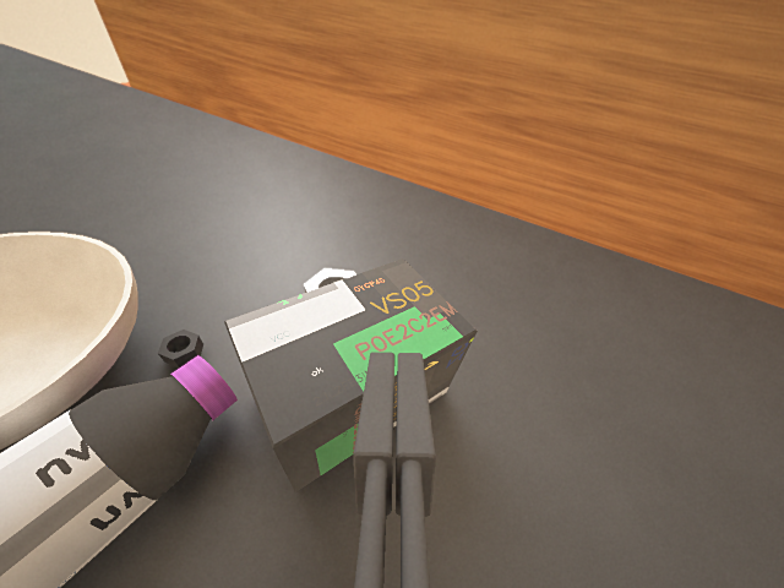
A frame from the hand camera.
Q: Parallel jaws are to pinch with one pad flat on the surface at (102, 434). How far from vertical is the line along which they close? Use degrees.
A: 14 degrees
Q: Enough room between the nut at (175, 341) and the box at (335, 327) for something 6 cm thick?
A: no
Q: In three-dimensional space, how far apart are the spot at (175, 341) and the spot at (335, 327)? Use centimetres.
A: 12 cm
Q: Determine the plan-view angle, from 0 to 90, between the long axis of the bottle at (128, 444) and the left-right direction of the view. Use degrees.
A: 54 degrees
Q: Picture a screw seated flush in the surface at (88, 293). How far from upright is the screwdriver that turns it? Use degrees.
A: 43 degrees
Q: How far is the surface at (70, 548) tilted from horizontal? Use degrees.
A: 73 degrees
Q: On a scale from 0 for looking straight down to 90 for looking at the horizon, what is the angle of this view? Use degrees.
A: 45 degrees
